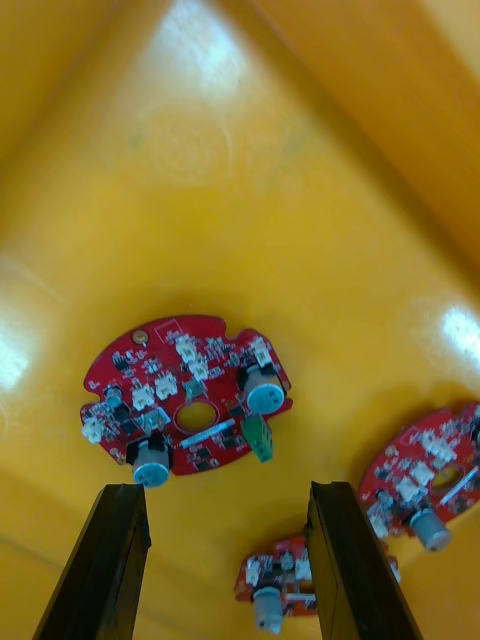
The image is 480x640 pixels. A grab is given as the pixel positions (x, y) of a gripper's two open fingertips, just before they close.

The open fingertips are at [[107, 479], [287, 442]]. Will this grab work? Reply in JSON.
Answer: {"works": true}

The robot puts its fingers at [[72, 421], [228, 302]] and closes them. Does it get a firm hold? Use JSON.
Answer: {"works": true}

